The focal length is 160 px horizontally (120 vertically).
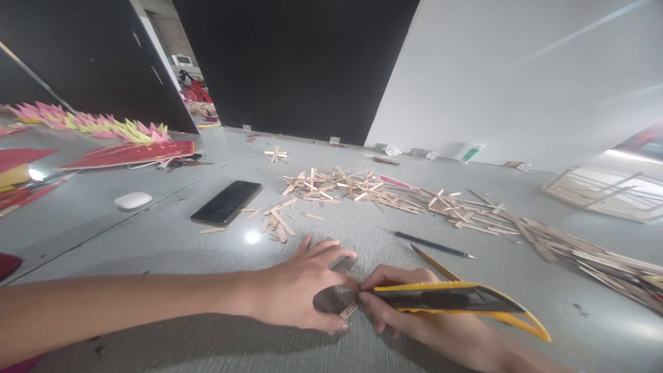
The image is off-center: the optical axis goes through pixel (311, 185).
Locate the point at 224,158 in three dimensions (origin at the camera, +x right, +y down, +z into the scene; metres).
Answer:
(-0.304, -0.126, 0.571)

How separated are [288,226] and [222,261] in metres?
0.13

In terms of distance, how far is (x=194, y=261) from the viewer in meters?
0.26

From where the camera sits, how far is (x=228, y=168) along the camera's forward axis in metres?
0.51

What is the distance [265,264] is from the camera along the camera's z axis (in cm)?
25.7

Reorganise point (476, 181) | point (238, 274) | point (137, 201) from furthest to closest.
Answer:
point (476, 181)
point (137, 201)
point (238, 274)

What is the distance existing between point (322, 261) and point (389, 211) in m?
0.24

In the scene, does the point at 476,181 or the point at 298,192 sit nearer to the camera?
the point at 298,192

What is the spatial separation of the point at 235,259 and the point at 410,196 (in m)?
0.45

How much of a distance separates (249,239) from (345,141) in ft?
2.26

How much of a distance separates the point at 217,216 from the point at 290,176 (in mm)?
231

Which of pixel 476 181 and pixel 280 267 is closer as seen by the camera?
pixel 280 267

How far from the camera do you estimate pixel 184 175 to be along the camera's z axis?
18.17 inches

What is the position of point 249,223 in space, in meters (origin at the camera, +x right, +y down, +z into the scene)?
(-0.123, 0.103, 0.324)

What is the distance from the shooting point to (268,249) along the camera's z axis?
279 millimetres

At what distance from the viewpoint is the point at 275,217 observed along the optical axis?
34.1cm

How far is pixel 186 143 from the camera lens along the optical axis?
64.5 centimetres

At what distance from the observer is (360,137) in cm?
74.1

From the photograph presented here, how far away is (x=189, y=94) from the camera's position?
1.73m

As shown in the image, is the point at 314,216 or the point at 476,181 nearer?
the point at 314,216

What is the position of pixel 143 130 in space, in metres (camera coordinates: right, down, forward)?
(-0.711, -0.305, 0.688)

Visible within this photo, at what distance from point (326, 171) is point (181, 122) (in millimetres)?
720

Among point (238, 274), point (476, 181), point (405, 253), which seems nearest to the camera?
point (238, 274)
